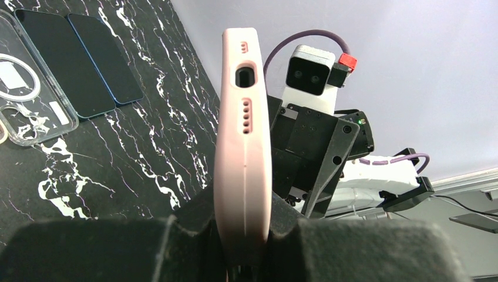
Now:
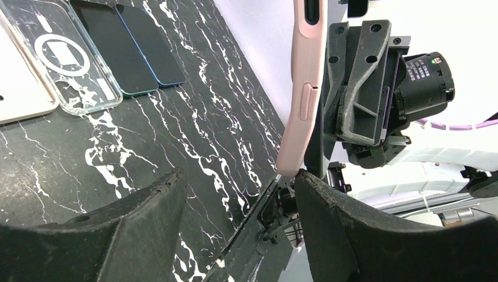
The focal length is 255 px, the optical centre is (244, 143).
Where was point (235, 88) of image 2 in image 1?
[191, 99]
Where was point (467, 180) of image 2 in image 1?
[383, 199]
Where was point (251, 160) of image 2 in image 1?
[205, 173]
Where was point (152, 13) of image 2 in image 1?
[109, 22]
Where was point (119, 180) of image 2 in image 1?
[75, 210]
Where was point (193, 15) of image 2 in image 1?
[151, 22]
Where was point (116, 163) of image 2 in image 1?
[72, 193]
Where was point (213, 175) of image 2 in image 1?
[169, 193]
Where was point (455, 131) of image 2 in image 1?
[376, 166]
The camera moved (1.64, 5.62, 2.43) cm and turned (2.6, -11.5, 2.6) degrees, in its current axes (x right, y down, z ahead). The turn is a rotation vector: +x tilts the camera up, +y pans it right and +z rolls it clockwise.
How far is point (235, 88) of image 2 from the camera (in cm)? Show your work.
Same point in image 1: (191, 99)
Lens distortion: small
Corrected for the turn = (191, 99) rotated by (-2.6, 11.5, -2.6) degrees = (241, 113)
Shift in y = 113 − 88 = 25 px
Pixels from centre = 113 − 143 = -30 px
Depth = (focal length × move down − pixels from centre × move ahead) ÷ shift = (255 × 5.62 − (-30) × 2.43) ÷ 25 = (1433.1 − (-72.9)) ÷ 25 = 1506 ÷ 25 = 60.2 cm
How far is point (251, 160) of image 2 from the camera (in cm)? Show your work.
Same point in image 1: (205, 173)
Lens distortion: small
Corrected for the turn = (205, 173) rotated by (-2.6, 11.5, -2.6) degrees = (258, 185)
Shift in y = 185 − 160 = 25 px
Pixels from centre = 185 − 143 = 42 px
Depth = (focal length × move down − pixels from centre × move ahead) ÷ shift = (255 × 5.62 − 42 × 2.43) ÷ 25 = (1433.1 − 102.06) ÷ 25 = 1331.04 ÷ 25 = 53.2 cm
